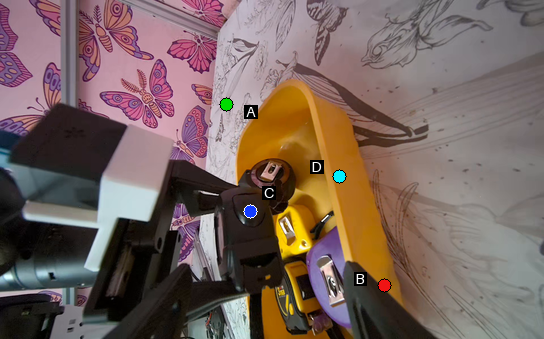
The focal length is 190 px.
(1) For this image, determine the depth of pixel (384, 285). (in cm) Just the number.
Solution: 13
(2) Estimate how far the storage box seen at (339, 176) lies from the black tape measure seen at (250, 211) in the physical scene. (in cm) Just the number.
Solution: 6
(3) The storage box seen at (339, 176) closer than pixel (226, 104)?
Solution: yes
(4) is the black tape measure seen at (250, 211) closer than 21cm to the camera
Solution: yes
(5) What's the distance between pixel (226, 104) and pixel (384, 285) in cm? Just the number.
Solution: 51
